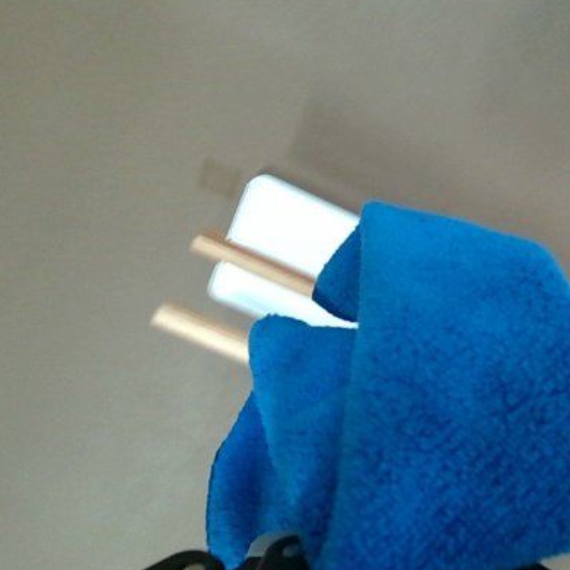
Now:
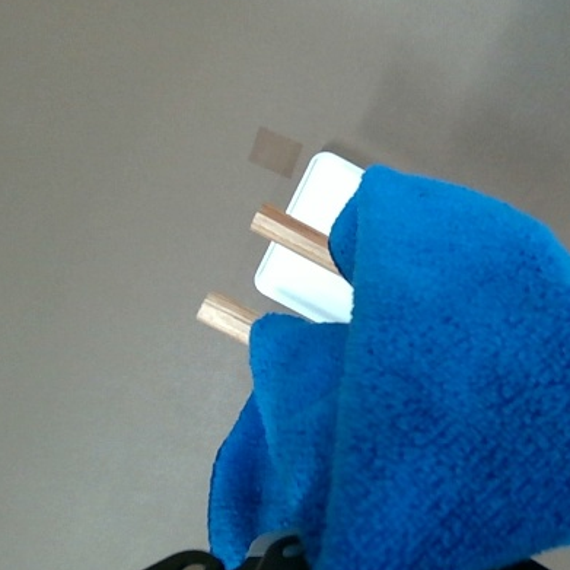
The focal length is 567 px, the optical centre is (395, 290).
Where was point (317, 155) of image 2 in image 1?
[255, 178]
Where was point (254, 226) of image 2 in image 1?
[196, 245]
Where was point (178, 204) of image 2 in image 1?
[140, 226]
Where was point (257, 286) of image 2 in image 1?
[210, 294]
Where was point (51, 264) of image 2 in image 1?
[34, 284]
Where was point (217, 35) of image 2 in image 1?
[162, 82]
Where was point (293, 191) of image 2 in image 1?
[235, 210]
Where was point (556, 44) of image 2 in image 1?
[447, 74]
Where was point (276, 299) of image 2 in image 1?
[229, 305]
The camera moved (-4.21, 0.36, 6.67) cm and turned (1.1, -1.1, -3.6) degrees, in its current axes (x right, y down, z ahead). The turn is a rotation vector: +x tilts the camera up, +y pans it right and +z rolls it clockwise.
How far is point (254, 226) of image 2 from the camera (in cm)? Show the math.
Same point in image 1: (196, 245)
Lens distortion: small
With the camera's turn undone = (196, 245) rotated by (-1.1, 1.1, 3.6) degrees = (211, 244)
Parallax in x = 211 − 254 = -43 px
Pixels from centre = 211 − 395 = -184 px
Depth = (focal length × move right − pixels from centre × move ahead) ÷ parallax = (567 × (-4.21) − (-184) × 6.67) ÷ (-43) = (-2387.07 − (-1227.28)) ÷ (-43) = -1159.79 ÷ (-43) = 27.0 cm
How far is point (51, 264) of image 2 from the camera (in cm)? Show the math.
Same point in image 1: (34, 284)
Lens distortion: small
With the camera's turn undone = (34, 284) rotated by (-1.1, 1.1, 3.6) degrees = (50, 273)
Parallax in y = 273 − 264 = 9 px, too small to triangulate
Depth ≈ 39.6 cm
